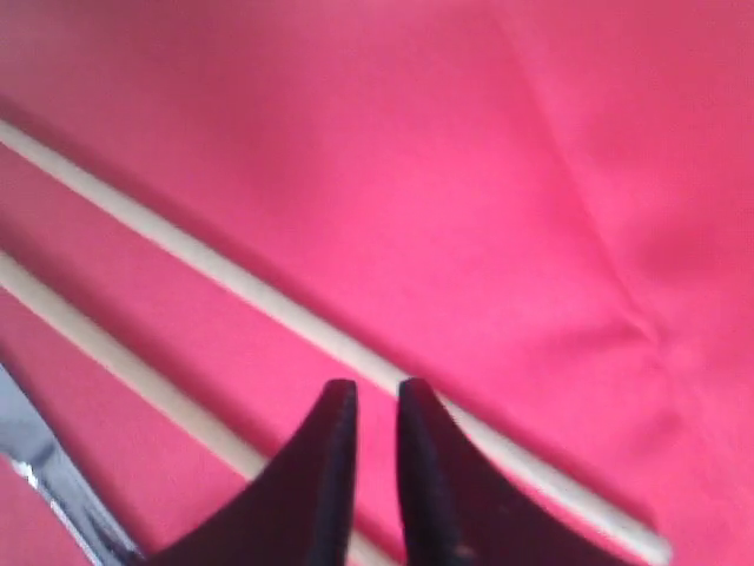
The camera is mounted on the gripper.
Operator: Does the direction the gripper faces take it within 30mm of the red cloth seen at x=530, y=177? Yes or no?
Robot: no
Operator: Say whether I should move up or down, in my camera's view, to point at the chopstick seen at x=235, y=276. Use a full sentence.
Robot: In image space, the end effector points at the chopstick seen at x=235, y=276 after moving up.
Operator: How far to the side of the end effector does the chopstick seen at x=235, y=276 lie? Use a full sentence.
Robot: Laterally, the chopstick seen at x=235, y=276 lies away from the gripper tips by 40mm to the left.
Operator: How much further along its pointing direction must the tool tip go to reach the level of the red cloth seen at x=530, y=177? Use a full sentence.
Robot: The remaining forward travel before the fingers are even with the red cloth seen at x=530, y=177 is 78mm.
